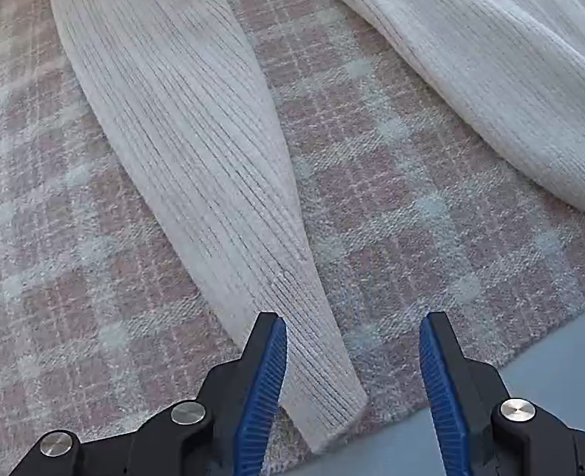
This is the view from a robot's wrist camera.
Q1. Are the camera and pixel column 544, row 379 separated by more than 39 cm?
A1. no

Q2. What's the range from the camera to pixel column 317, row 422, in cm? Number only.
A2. 14

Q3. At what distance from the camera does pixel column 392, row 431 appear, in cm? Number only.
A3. 16

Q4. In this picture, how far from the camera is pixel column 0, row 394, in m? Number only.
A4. 0.17

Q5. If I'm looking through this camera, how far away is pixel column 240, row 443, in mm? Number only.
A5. 76

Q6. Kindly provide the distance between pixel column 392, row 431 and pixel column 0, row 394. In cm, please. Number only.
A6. 17

